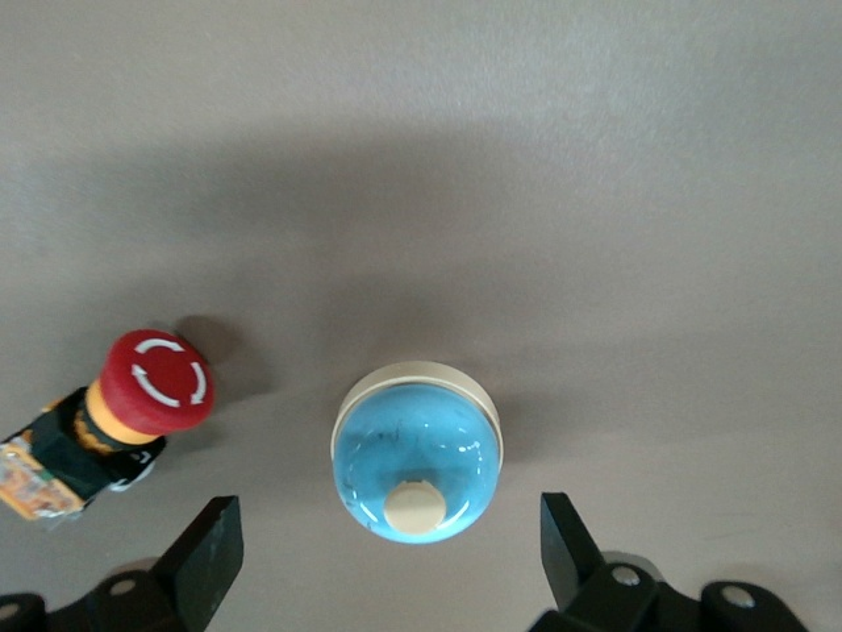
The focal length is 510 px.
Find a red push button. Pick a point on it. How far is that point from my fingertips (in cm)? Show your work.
Where the fingertips would meet: pixel (390, 503), depth ≈ 16.4 cm
Red push button: pixel (155, 385), depth ≈ 16.5 cm
Ahead = object depth - fingertip depth = 16.5 - 16.4 = 0.1 cm
Right of the fingertips ≈ -7.7 cm
Down from the fingertips ≈ -3.8 cm
Straight-line distance = √(ahead² + right² + down²) = √(0.1² + (-7.7)² + (-3.8)²) = 8.6 cm
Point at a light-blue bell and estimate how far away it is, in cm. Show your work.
Position in the image: (416, 447)
Opposite edges: (332, 452), (501, 452)
Size in pixels = 501 - 332 = 169 px
Real size ≈ 5.8 cm
Distance = focal length · real size / size in pixels = 510 · 5.8 / 169 = 17.5 cm
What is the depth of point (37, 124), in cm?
16.6
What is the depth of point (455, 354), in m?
0.188
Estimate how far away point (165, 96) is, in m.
0.162
